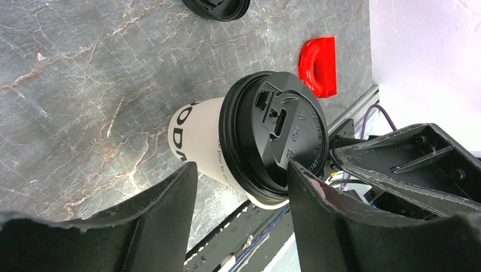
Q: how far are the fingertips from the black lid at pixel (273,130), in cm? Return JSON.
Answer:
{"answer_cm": 3.0}
